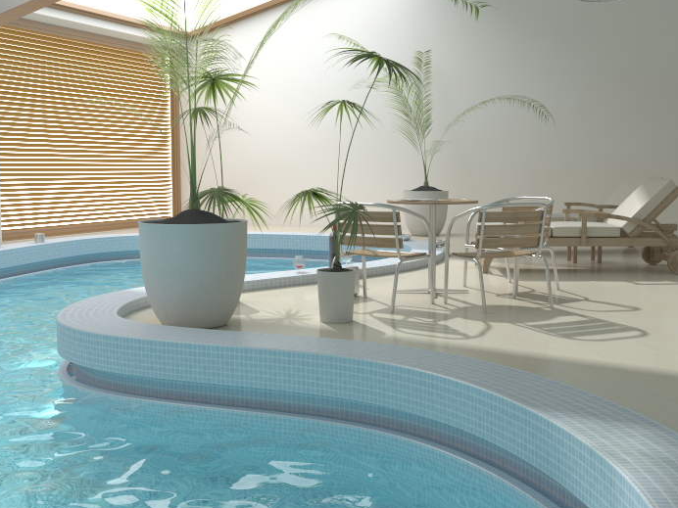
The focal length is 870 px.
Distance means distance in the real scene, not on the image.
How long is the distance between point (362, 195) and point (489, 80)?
269 cm

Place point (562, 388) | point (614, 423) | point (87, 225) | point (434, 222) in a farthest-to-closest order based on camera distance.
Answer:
point (87, 225) → point (434, 222) → point (562, 388) → point (614, 423)

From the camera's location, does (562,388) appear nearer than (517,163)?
Yes

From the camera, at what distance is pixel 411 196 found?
1224cm

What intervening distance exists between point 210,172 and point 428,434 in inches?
457

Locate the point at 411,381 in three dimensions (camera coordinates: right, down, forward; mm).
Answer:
(326, 567, 3873)

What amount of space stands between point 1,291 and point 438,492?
6717 mm

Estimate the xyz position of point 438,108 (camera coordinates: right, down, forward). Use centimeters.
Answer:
(152, -223, 1322)

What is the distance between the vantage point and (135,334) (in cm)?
470

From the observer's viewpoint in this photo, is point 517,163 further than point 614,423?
Yes

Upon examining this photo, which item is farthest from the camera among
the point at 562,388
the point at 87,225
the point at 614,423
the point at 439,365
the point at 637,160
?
the point at 87,225

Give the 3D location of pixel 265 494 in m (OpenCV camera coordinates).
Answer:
(-0.28, 0.91, 3.29)

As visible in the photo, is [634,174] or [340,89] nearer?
[634,174]

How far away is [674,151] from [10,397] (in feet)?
32.2

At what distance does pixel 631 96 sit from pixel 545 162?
151 centimetres

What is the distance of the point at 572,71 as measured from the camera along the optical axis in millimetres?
12328

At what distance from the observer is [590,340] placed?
4.86 m

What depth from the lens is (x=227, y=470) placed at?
3558mm

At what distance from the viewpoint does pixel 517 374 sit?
373 cm

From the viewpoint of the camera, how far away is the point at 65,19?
12.3m

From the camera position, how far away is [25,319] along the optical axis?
282 inches

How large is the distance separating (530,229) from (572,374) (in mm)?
2060

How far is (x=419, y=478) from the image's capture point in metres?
3.45
